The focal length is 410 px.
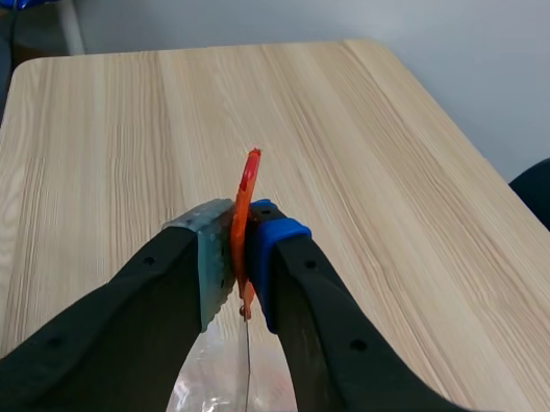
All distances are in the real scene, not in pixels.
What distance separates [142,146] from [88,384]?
0.473 m

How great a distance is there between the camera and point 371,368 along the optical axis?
0.198 ft

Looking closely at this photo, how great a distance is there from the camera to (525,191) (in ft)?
1.629

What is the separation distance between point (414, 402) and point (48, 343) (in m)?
0.055

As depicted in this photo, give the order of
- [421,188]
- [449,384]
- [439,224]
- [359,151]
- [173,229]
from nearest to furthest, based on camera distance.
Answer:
[173,229], [449,384], [439,224], [421,188], [359,151]

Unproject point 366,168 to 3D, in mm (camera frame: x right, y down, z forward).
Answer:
(113, -47, 507)

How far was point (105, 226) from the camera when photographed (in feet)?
1.379

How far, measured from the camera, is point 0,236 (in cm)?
40.2

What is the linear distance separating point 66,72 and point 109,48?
0.388 meters

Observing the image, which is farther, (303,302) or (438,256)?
(438,256)

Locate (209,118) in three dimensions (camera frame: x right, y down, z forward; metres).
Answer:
(-0.087, -0.118, 0.550)

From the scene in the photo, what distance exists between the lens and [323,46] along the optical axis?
2.311 ft

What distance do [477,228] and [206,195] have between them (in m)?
0.307

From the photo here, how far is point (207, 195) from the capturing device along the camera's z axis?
1.504 feet

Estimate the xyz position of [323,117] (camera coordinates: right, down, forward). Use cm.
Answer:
(6.8, -12.5, 57.1)

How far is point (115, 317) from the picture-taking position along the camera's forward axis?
0.228 ft

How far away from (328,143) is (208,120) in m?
0.162

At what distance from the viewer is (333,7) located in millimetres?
711

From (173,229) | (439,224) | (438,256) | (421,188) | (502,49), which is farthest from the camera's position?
(502,49)

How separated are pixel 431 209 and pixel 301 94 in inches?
10.18

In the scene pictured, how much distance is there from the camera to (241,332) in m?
0.355

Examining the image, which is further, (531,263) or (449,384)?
(531,263)

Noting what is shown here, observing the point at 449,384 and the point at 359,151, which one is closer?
the point at 449,384
